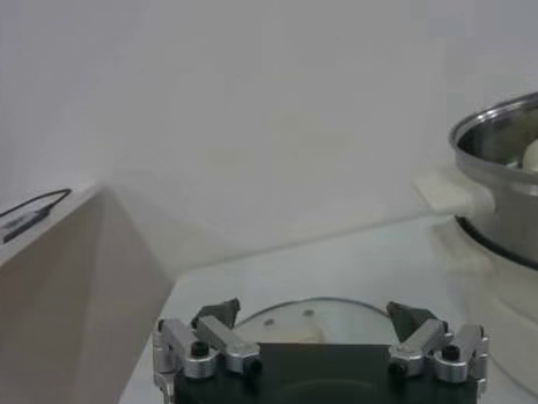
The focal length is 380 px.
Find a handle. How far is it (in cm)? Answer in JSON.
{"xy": [454, 196], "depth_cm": 29.7}
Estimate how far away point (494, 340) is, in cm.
35.9
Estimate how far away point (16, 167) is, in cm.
64.3
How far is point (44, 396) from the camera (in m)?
0.849
